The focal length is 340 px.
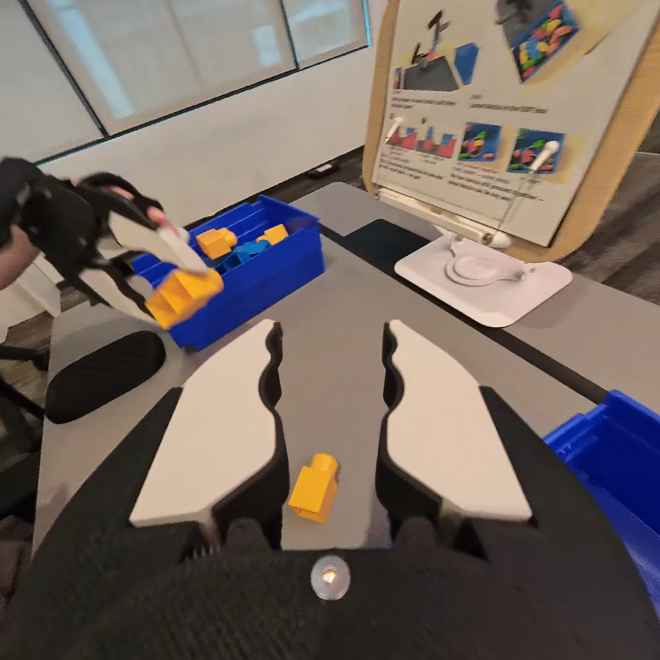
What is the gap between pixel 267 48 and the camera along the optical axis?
2.641 meters

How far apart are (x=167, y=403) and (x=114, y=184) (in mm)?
351

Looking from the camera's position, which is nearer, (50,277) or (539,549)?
(539,549)

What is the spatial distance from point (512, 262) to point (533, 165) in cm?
24.2

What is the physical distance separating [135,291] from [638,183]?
2.585 m

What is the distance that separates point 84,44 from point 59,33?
114 millimetres

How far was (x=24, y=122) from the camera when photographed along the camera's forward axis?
2.157 metres

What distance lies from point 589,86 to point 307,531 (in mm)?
450

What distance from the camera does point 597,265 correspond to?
4.901 ft

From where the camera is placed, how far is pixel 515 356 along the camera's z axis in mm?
405

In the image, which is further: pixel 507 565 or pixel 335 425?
pixel 335 425

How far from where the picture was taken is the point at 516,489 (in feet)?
0.213

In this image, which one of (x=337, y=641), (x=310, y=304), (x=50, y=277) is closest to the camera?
(x=337, y=641)

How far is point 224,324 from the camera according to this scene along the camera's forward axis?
0.551 m

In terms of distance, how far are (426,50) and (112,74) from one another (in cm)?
275.1

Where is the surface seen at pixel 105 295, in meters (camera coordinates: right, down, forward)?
(-0.228, -0.034, 0.348)

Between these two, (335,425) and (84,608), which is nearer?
(84,608)

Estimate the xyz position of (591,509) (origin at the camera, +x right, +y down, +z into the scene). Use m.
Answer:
(0.049, 0.034, 0.061)

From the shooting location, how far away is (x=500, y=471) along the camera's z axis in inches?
2.69

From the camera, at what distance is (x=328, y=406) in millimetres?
416

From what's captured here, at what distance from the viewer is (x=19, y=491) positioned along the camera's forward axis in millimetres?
555

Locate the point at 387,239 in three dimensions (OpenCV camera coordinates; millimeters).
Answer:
(113, -174, 663)

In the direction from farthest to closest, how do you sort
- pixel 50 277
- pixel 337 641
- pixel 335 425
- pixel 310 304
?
pixel 50 277, pixel 310 304, pixel 335 425, pixel 337 641
